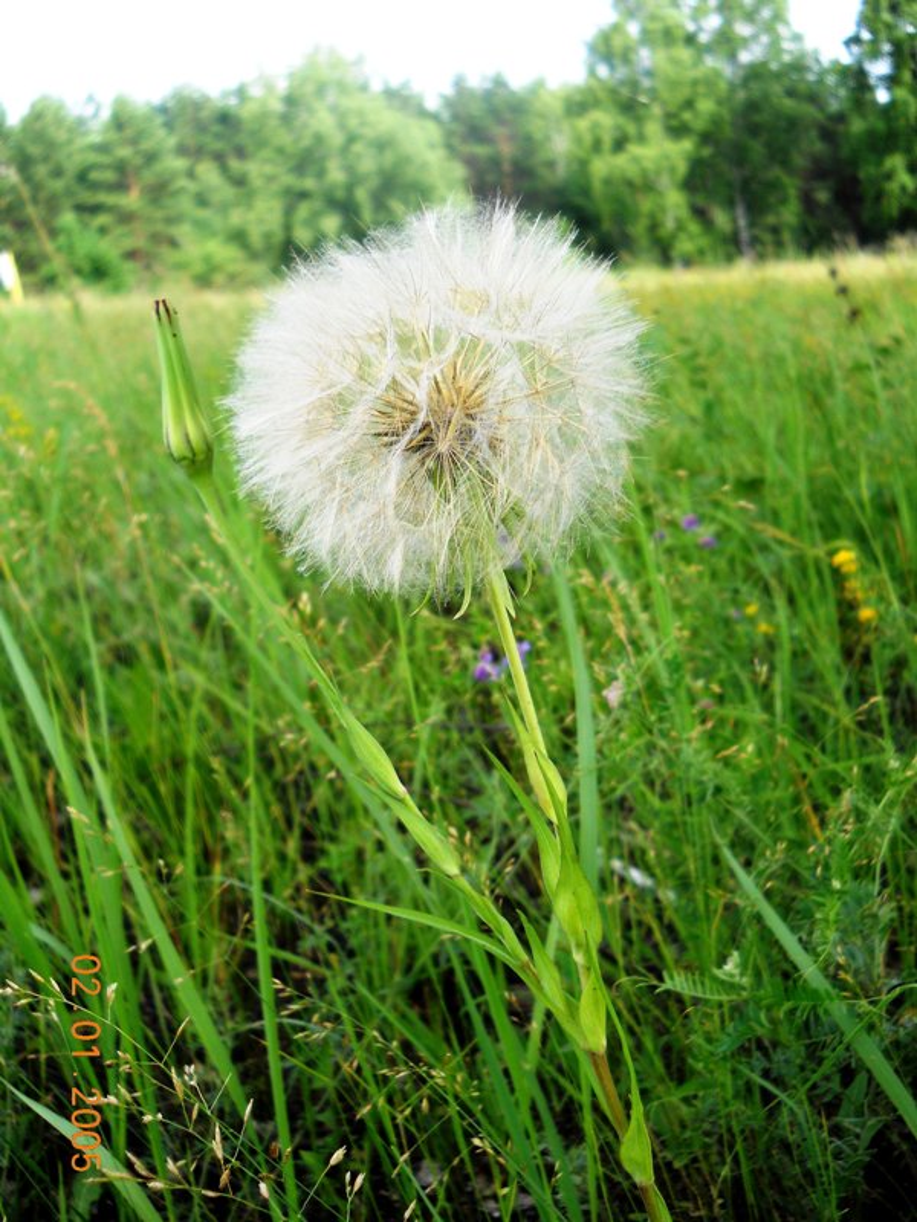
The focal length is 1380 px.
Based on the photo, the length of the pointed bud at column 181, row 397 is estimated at 3.6 centimeters.
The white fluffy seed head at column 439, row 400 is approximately 9.2 centimeters in width.
